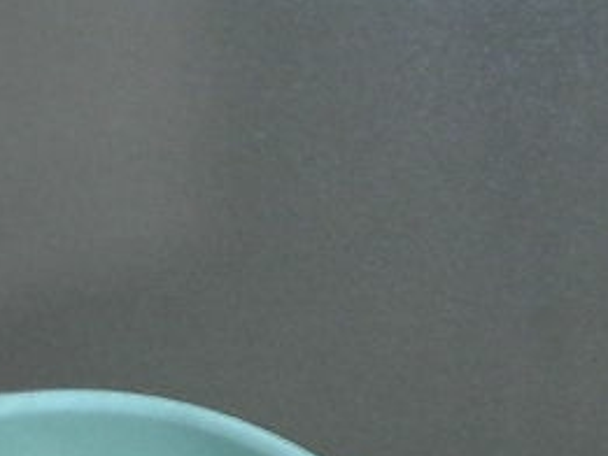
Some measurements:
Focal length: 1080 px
[request] what is distance of the spot at pixel 115,443 to the camera
Report lengths in centimetres.
[reply] Roughly 16.9 centimetres.
[request] How distant is the spot at pixel 33,47 from the spot at pixel 397,359 in centimetres?
[reply] Roughly 9.5 centimetres.
[request] distance from camera to the spot at pixel 499,303 in centimetres?
[reply] Roughly 19.8 centimetres.
[request] Tell me the distance between the spot at pixel 266,219 and the spot at pixel 471,101. Report lengths in centimetres.
[reply] Roughly 4.5 centimetres.
[request] depth from camera for the spot at pixel 33,47
Report lengths in centimetres.
[reply] Roughly 22.4 centimetres.
